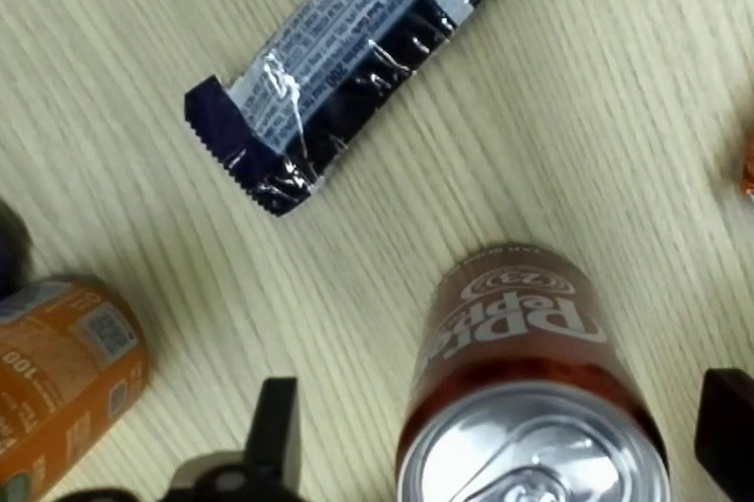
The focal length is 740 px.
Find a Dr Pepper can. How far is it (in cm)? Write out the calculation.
Location: (530, 399)
Edges: (407, 413), (642, 398)
Apparent size = √((642 − 407)² + (413 − 398)²) = 235 px
Actual size ≈ 4.6 cm
Depth = focal length × actual size / apparent size = 740 × 4.6 / 235 = 14.5 cm
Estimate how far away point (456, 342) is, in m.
0.168
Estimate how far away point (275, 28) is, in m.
0.226
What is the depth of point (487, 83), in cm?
22.1
